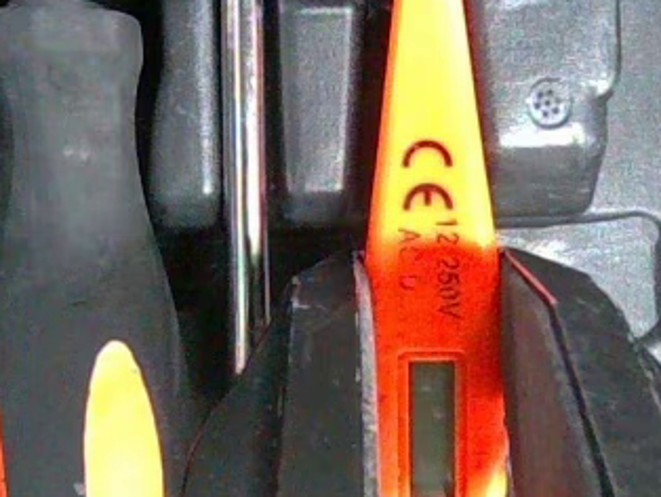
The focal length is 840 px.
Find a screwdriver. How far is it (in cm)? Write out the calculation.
Pixel: (432, 253)
Edges: (366, 237), (493, 235)
Size in pixels = √((493 - 366)² + (237 - 235)²) = 127 px
Actual size ≈ 1.5 cm
Distance from the camera = focal length · actual size / size in pixels = 840 · 1.5 / 127 = 9.9 cm
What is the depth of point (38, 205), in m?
0.09
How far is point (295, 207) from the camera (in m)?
0.10
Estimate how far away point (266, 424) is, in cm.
7.1
